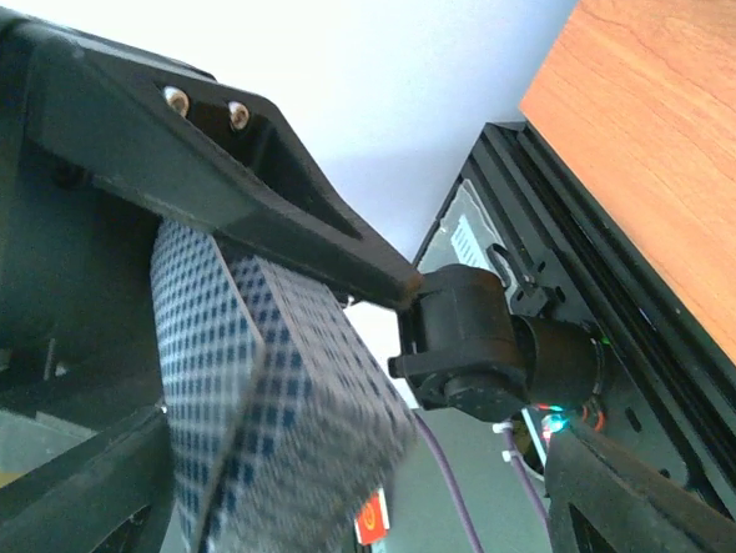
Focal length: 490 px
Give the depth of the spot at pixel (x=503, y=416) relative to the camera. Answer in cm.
Approximately 31.6 centimeters.

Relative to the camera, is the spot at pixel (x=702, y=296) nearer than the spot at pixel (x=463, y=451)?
yep

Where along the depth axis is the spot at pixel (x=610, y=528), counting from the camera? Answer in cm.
7.3 centimeters from the camera.

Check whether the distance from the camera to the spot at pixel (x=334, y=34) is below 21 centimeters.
nope

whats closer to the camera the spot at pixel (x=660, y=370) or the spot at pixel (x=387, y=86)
Pretty sure it's the spot at pixel (x=660, y=370).

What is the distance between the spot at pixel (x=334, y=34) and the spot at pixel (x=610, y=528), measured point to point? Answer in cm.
Roughly 48.4 centimeters in a straight line.

